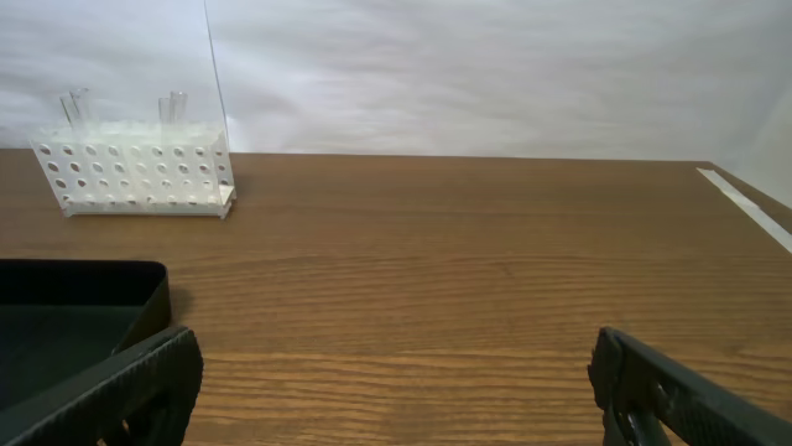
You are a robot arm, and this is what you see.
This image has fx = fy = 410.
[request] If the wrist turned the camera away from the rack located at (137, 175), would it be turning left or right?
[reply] right
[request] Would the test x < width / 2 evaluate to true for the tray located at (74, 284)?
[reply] yes
